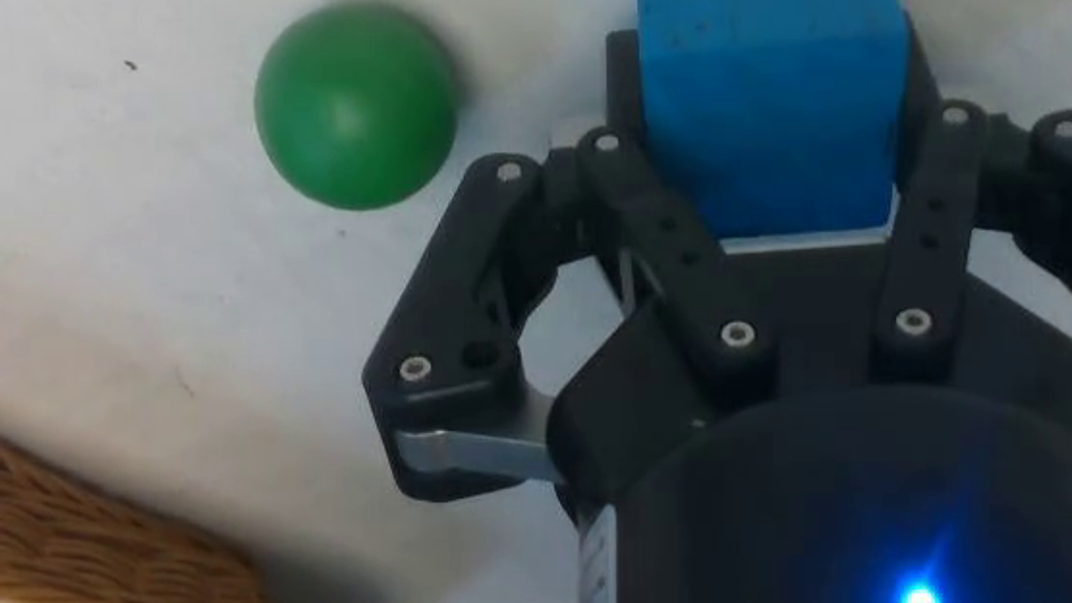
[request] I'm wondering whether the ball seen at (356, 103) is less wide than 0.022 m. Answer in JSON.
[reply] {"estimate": false}
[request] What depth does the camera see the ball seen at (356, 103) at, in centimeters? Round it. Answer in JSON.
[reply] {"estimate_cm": 24}
